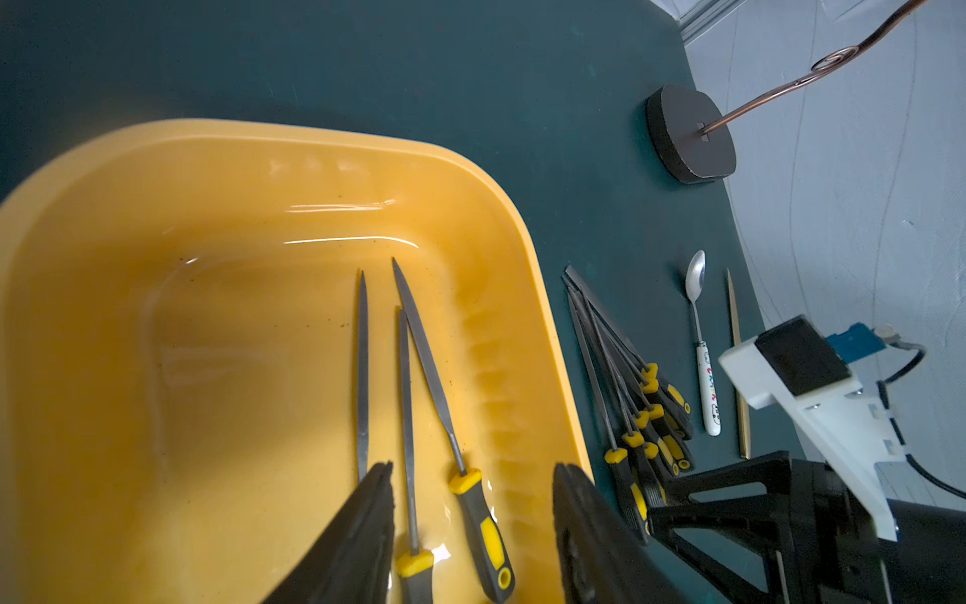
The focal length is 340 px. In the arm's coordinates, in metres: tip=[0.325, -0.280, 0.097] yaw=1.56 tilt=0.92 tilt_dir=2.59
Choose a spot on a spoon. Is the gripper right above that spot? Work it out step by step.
Spoon: at (696, 269)
Going straight down, the gripper lands at: (380, 449)
Gap right in the picture: about 0.329 m
Gap up in the picture: about 0.147 m
Picture right, in the arm's axes = (cos(yaw), sin(yaw)) = (cos(1.56), sin(1.56)) = (0.011, 1.000)
Picture up, in the arm's axes = (-sin(yaw), cos(yaw)) = (-1.000, 0.011)
Move = gap right * picture right + gap up * picture up = 0.329 * (0.011, 1.000) + 0.147 * (-1.000, 0.011) = (-0.143, 0.331) m
New position = tip + move = (0.325, -0.280) + (-0.143, 0.331) = (0.182, 0.051) m
Distance to move = sqrt((-0.143)^2 + 0.331^2) = 0.361 m
Lined up (within 0.02 m)? 0.361 >= 0.02, so no
